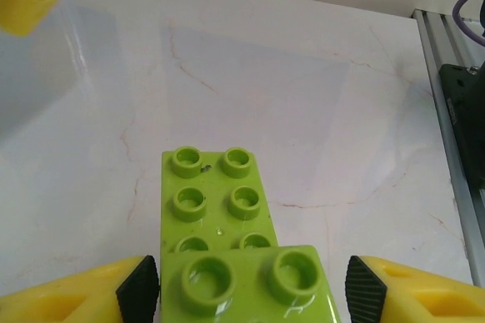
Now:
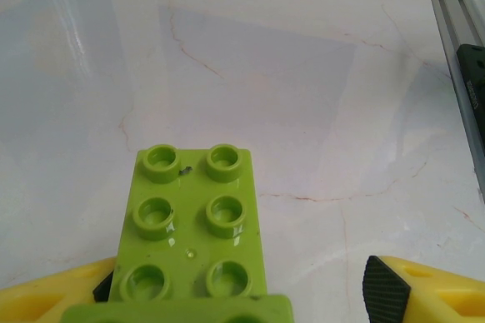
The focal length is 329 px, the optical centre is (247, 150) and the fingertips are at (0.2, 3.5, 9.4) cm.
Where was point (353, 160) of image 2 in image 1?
[340, 171]
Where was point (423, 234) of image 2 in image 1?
[401, 238]
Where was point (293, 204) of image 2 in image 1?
[281, 210]
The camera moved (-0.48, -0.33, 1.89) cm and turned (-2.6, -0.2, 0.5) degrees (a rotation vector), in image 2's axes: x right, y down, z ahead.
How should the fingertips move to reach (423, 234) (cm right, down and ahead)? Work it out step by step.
In image 1: (401, 238)
Lens distortion: small
Without the rotation = (401, 238) rotated by (2.6, 0.2, -0.5) degrees = (401, 221)
Shift in x = 401 - 423 = -22 px
Pixels from centre = 401 - 247 = 154 px
Depth = (focal length * move right - pixels from centre * move ahead) / shift = (329 * (-0.48) - 154 * 1.89) / (-22) = (-157.92 - 291.06) / (-22) = -448.98 / (-22) = 20.4 cm
Right of the camera: about 11.1 cm
Down from the camera: about 5.2 cm
Offset = (right, down, depth) - fingertips = (11.1, 5.2, 20.4) - (0.2, 3.5, 9.4) = (10.9, 1.7, 11.0) cm
Between the fingers? no
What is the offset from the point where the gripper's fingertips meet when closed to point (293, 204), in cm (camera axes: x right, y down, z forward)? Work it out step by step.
In image 1: (281, 210)
Lens distortion: small
Without the rotation = (281, 210) rotated by (2.6, 0.2, -0.5) degrees = (282, 194)
Shift in x = 282 - 293 = -11 px
Pixels from centre = 282 - 247 = 35 px
Depth = (focal length * move right - pixels from centre * move ahead) / shift = (329 * (-0.48) - 35 * 1.89) / (-11) = (-157.92 - 66.15) / (-11) = -224.07 / (-11) = 20.4 cm
Right of the camera = (x - centre x) * depth / focal length = (293 - 247) * 20.4 / 329 = 2.9 cm
Down from the camera = (y - centre y) * depth / focal length = (204 - 150) * 20.4 / 329 = 3.3 cm
Offset = (right, down, depth) - fingertips = (2.9, 3.3, 20.4) - (0.2, 3.5, 9.4) = (2.7, -0.2, 11.0) cm
Between the fingers? no
